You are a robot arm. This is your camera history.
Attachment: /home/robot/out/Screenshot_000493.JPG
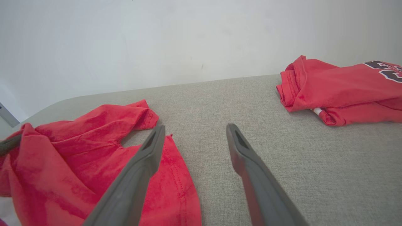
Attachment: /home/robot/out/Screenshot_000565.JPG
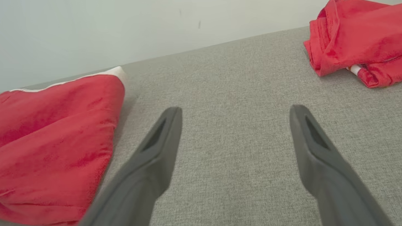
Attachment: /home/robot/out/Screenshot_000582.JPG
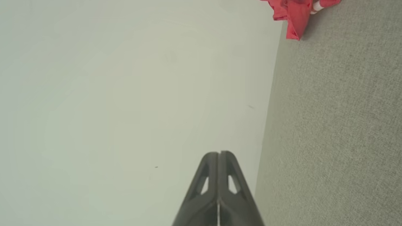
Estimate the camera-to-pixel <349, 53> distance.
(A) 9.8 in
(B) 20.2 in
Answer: A
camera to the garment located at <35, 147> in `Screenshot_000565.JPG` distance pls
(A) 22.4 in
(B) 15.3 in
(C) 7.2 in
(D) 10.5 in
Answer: D
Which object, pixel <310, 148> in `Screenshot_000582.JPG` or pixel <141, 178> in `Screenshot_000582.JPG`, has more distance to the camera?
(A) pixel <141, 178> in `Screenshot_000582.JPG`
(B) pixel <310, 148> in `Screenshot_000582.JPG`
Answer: A
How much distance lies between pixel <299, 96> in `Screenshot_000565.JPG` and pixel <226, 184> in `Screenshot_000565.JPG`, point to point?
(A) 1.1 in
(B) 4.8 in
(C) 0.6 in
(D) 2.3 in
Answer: B
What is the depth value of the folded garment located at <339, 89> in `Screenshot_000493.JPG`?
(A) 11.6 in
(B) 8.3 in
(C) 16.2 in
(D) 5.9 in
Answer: B
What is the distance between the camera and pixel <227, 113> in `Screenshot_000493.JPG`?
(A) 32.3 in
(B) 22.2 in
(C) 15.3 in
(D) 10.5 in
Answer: D
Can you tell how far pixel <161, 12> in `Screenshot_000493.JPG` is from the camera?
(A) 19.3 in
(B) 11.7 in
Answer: A
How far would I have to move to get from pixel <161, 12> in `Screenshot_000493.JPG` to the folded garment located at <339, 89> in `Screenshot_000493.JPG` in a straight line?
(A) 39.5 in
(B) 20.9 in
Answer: B
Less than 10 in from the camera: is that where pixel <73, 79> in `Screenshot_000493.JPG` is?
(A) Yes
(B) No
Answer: B
